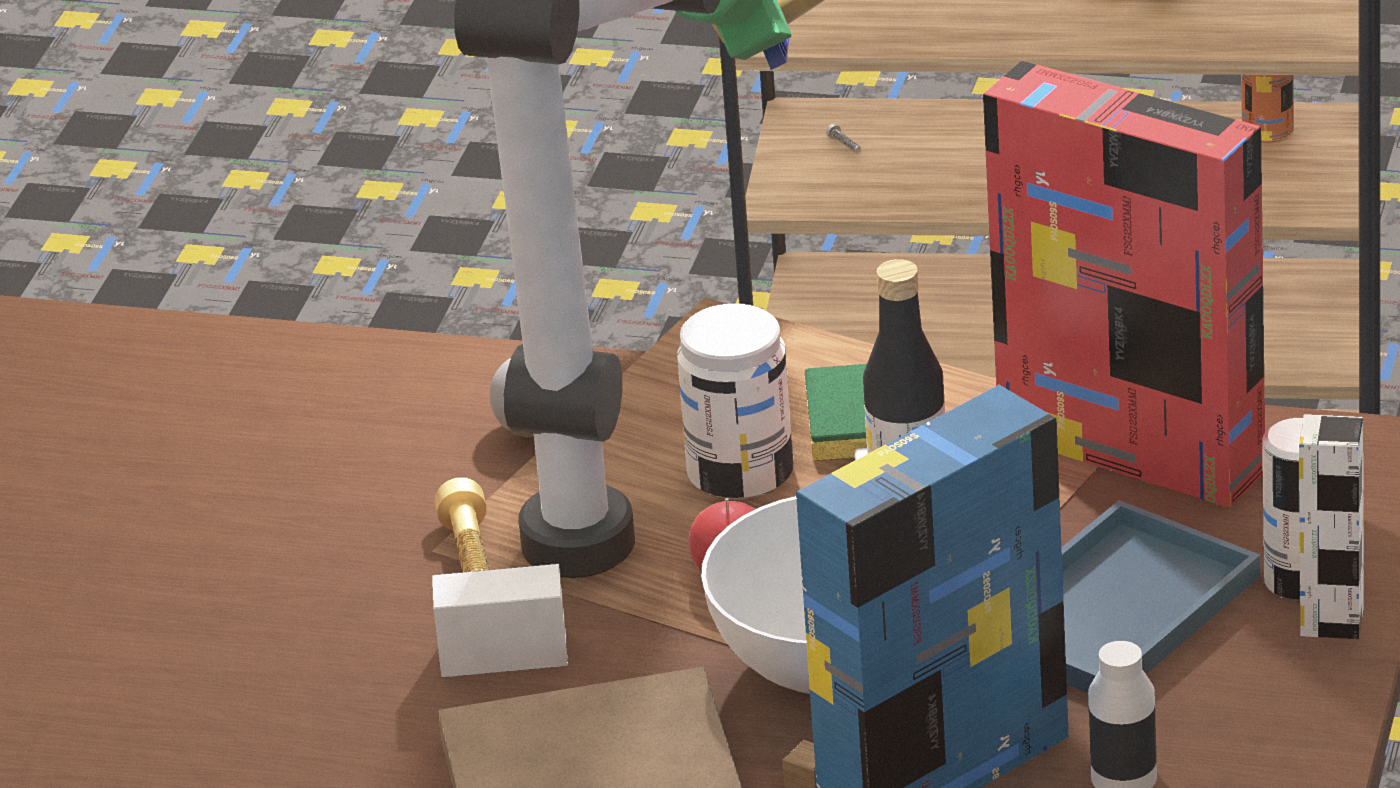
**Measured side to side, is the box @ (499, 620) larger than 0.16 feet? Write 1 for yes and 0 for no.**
1

